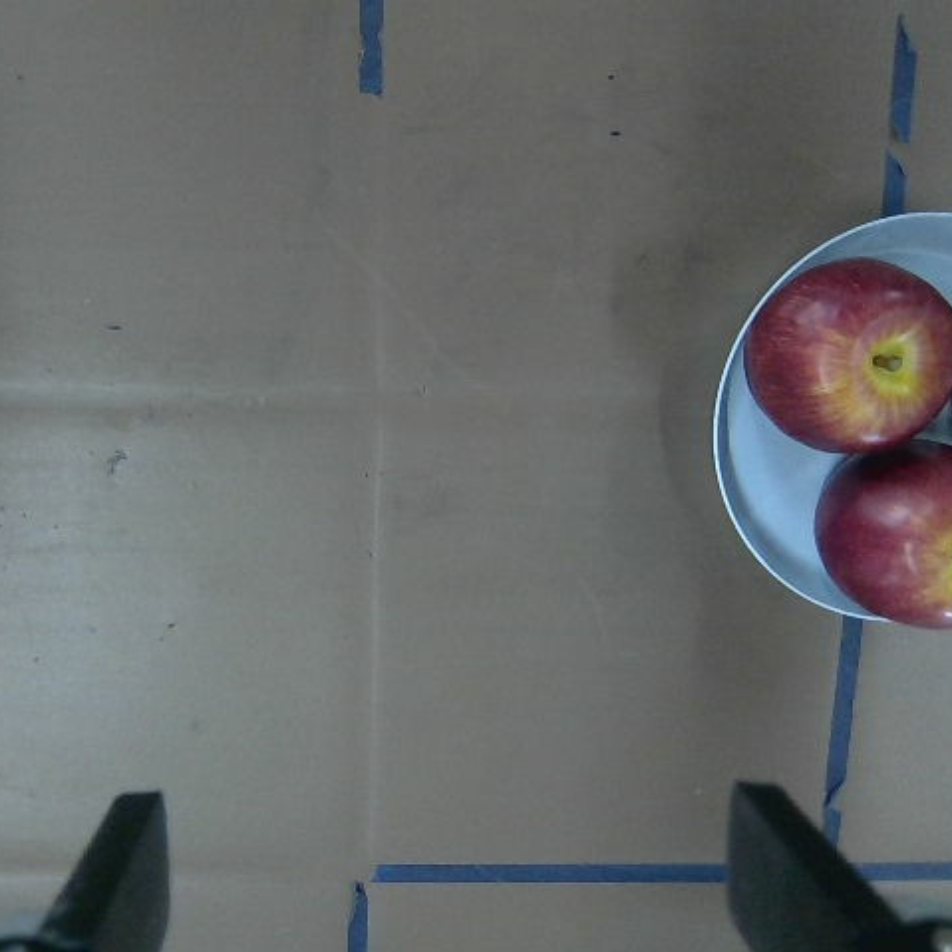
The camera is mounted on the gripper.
In standard image coordinates, is the x value of the plate located at column 774, row 476 less than half the image width?
A. no
B. yes
-> A
To tap the apple located at column 853, row 348 on the edge nearest to the gripper, which edge should the gripper aim for, right or left as seen by the camera?
A. left
B. right
-> A
